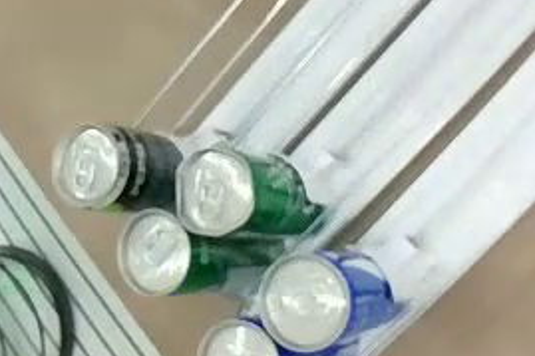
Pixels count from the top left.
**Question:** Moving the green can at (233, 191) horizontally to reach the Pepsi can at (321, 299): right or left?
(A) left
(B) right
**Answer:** B

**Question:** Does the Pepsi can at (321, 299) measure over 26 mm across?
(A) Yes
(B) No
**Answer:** A

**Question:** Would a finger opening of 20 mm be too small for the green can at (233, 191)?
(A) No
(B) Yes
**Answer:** B

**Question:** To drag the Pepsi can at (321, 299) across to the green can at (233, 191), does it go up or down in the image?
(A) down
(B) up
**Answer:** B

